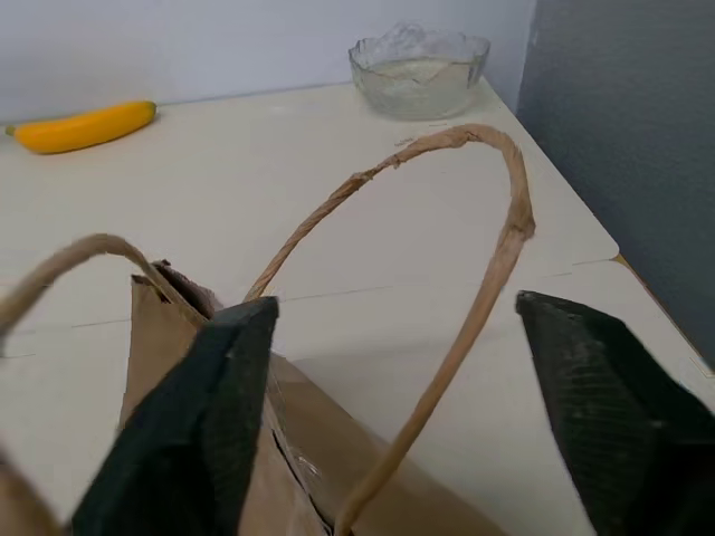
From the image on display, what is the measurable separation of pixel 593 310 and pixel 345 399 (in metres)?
0.202

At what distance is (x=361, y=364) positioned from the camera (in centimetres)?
28.5

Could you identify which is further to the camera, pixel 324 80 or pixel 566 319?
pixel 324 80

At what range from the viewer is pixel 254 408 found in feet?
0.264

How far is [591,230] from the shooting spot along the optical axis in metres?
0.377

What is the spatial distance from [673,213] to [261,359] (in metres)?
0.508

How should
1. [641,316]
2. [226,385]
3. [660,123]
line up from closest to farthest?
[226,385] < [641,316] < [660,123]

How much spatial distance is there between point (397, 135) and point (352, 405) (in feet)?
1.193

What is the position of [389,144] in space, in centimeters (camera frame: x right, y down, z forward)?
(4.5, -14.4, 51.0)

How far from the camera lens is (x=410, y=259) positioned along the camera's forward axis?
0.362 m

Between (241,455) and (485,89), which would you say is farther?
(485,89)

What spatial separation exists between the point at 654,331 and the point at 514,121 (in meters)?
0.332

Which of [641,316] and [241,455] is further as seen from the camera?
[641,316]

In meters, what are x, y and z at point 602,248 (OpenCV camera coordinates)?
(0.207, -0.017, 0.360)

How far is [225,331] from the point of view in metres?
0.078

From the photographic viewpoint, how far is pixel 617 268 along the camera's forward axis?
34.2cm

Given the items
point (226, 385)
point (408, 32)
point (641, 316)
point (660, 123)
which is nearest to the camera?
point (226, 385)

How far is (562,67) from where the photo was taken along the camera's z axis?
578mm

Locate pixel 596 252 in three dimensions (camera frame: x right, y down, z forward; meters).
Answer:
(0.200, -0.013, 0.357)

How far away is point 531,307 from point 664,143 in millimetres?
464

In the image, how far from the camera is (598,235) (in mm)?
373

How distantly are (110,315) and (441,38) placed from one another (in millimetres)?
564

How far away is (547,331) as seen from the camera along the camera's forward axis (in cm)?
8.8
